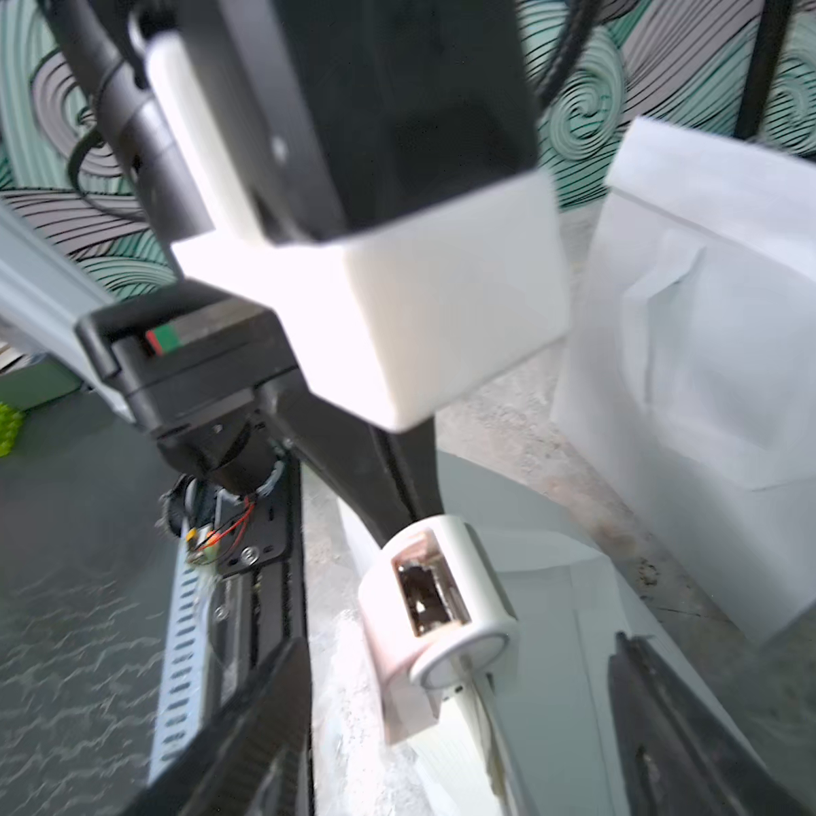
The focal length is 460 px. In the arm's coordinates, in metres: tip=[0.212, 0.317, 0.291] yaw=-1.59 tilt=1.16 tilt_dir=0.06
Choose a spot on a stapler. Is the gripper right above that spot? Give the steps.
Stapler: at (440, 623)
Spot straight below the gripper: (458, 670)
Gap right in the picture ≈ -0.004 m
Gap up in the picture ≈ 0.008 m
Picture right, in the arm's axes = (cos(yaw), sin(yaw)) = (cos(-1.59), sin(-1.59)) = (-0.019, -1.000)
Picture up, in the arm's axes = (-sin(yaw), cos(yaw)) = (1.000, -0.019)
Move = gap right × picture right + gap up × picture up = -0.004 × (-0.019, -1.000) + 0.008 × (1.000, -0.019) = (0.008, 0.004) m
Goal = tip + move = (0.212, 0.317) + (0.008, 0.004) = (0.220, 0.321) m
Length of the move = √(0.008² + 0.004²) = 0.009 m
Lined up (within 0.02 m)? 0.009 < 0.02, so yes
